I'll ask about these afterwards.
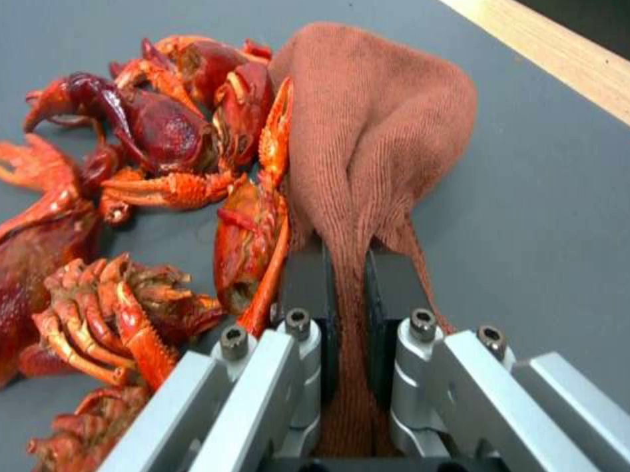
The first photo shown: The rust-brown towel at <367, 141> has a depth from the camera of 13 cm.
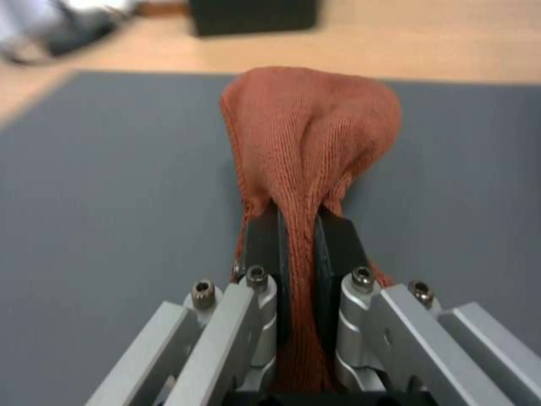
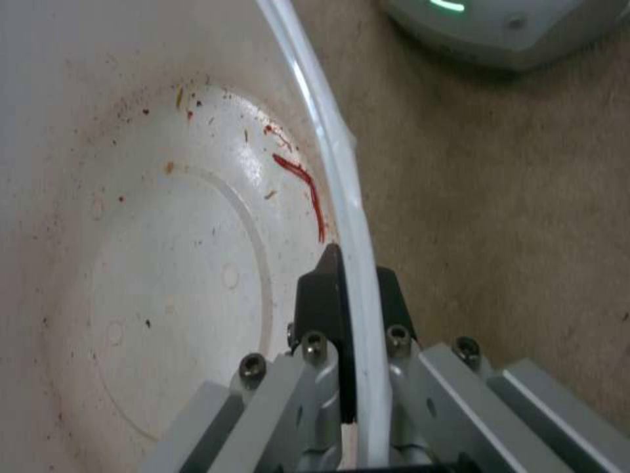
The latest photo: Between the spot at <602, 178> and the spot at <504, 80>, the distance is 22 cm.
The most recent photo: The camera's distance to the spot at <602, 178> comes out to 59 cm.
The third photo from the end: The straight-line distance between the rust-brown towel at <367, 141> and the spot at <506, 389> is 9 cm.
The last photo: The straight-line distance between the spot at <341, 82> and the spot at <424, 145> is 23 cm.
